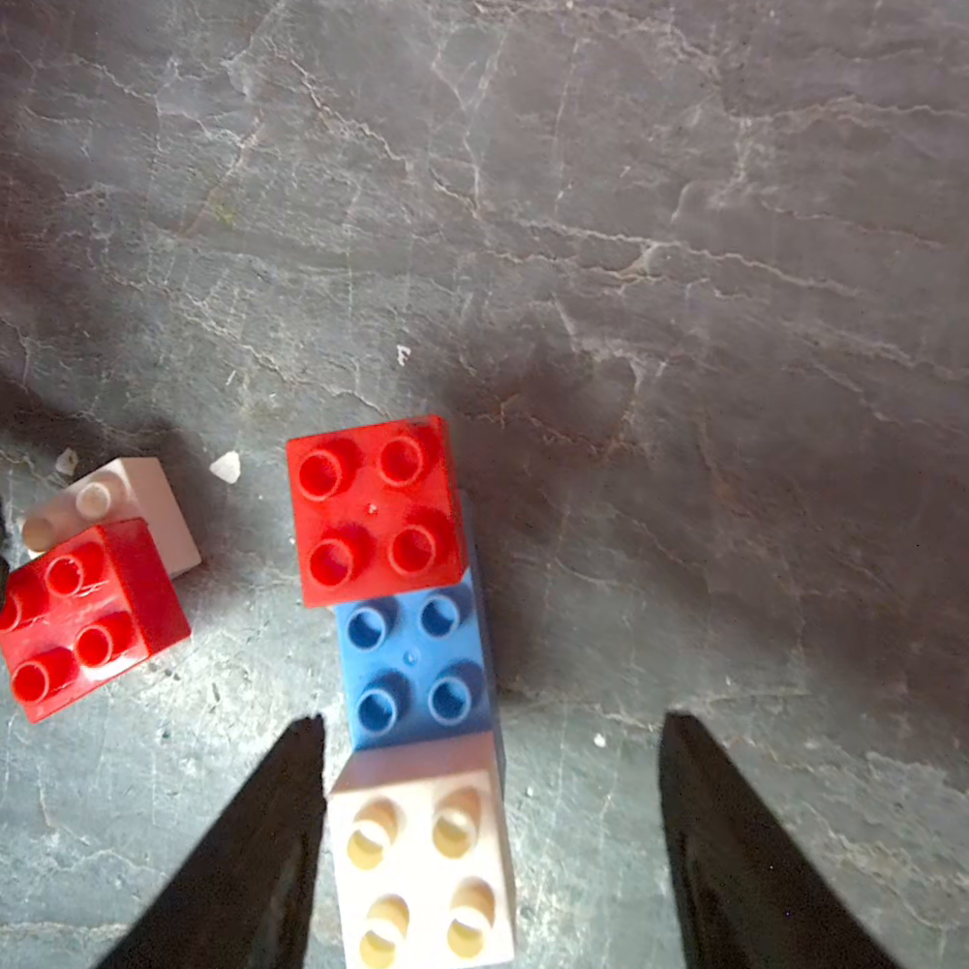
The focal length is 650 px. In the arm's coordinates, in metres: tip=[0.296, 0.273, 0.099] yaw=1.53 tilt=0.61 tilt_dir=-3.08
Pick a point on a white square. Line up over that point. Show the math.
White square: at (426, 862)
Spot straight below the gripper: (511, 637)
Offset right in the image ≈ -0.013 m
Offset up in the image ≈ -0.027 m
Image right, in the arm's axes = (cos(yaw), sin(yaw)) = (cos(1.53), sin(1.53)) = (0.041, 0.999)
Image up, in the arm's axes = (-sin(yaw), cos(yaw)) = (-0.999, 0.041)
Move = offset right * image right + offset up * image up = -0.013 * (0.041, 0.999) + (-0.027) * (-0.999, 0.041) = (0.026, -0.014) m
Goal = tip + move = (0.296, 0.273) + (0.026, -0.014) = (0.322, 0.259) m
Length of the move = sqrt(0.026^2 + (-0.014)^2) = 0.030 m
Already lined up (within 0.02 m)? 0.030 >= 0.02, so no
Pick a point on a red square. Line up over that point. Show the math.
Red square: at (375, 511)
Spot straight below the gripper: (511, 637)
Offset right in the image ≈ -0.023 m
Offset up in the image ≈ 0.033 m
Image right, in the arm's axes = (cos(yaw), sin(yaw)) = (cos(1.53), sin(1.53)) = (0.041, 0.999)
Image up, in the arm's axes = (-sin(yaw), cos(yaw)) = (-0.999, 0.041)
Move = offset right * image right + offset up * image up = -0.023 * (0.041, 0.999) + 0.033 * (-0.999, 0.041) = (-0.034, -0.022) m
Goal = tip + move = (0.296, 0.273) + (-0.034, -0.022) = (0.262, 0.251) m
Length of the move = sqrt((-0.034)^2 + (-0.022)^2) = 0.040 m
Already lined up (within 0.02 m)? 0.040 >= 0.02, so no
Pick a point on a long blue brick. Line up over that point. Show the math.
Long blue brick: at (415, 660)
Spot straight below the gripper: (511, 637)
Offset right in the image ≈ -0.019 m
Offset up in the image ≈ 0.002 m
Image right, in the arm's axes = (cos(yaw), sin(yaw)) = (cos(1.53), sin(1.53)) = (0.041, 0.999)
Image up, in the arm's axes = (-sin(yaw), cos(yaw)) = (-0.999, 0.041)
Move = offset right * image right + offset up * image up = -0.019 * (0.041, 0.999) + 0.002 * (-0.999, 0.041) = (-0.003, -0.019) m
Goal = tip + move = (0.296, 0.273) + (-0.003, -0.019) = (0.293, 0.254) m
Length of the move = sqrt((-0.003)^2 + (-0.019)^2) = 0.019 m
Already lined up (within 0.02 m)? 0.019 < 0.02, so yes
